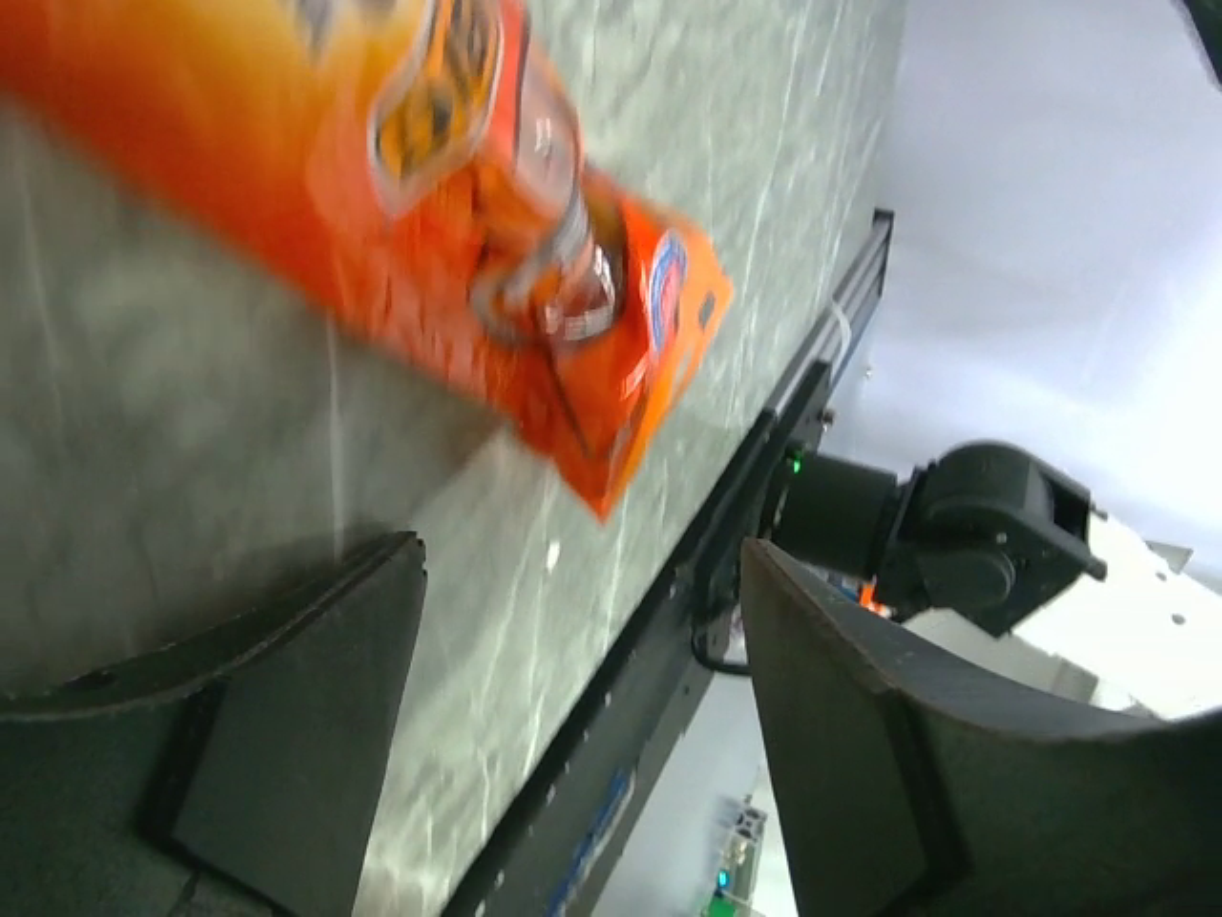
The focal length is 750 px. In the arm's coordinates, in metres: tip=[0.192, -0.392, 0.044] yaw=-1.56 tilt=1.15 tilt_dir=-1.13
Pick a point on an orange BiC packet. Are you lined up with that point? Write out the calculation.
Orange BiC packet: at (384, 148)
Spot straight below the gripper: (449, 513)
Gap right in the picture ≈ -0.032 m
Gap up in the picture ≈ 0.077 m
Picture right, in the arm's axes = (cos(yaw), sin(yaw)) = (cos(-1.56), sin(-1.56)) = (0.011, -1.000)
Picture up, in the arm's axes = (-sin(yaw), cos(yaw)) = (1.000, 0.011)
Move = gap right × picture right + gap up × picture up = -0.032 × (0.011, -1.000) + 0.077 × (1.000, 0.011) = (0.077, 0.033) m
Target = tip + move = (0.192, -0.392) + (0.077, 0.033) = (0.269, -0.359) m
Length of the move = √(0.077² + 0.033²) = 0.084 m
Lined up (within 0.02 m)? 0.084 ≥ 0.02, so no
